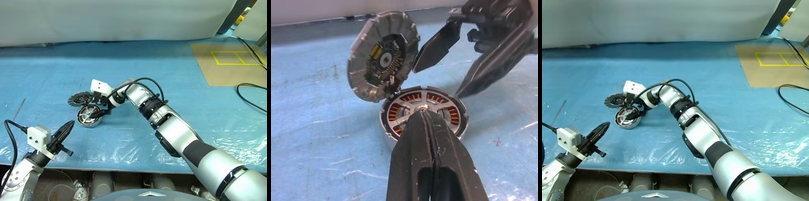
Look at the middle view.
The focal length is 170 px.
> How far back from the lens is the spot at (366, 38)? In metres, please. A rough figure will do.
0.13 m
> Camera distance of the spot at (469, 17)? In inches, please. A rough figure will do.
6 in
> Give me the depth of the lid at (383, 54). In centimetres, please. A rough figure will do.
15 cm
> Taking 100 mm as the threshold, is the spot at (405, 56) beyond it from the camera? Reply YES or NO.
YES
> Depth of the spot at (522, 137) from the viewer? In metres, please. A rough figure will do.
0.18 m
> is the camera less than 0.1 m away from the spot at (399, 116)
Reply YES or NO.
NO
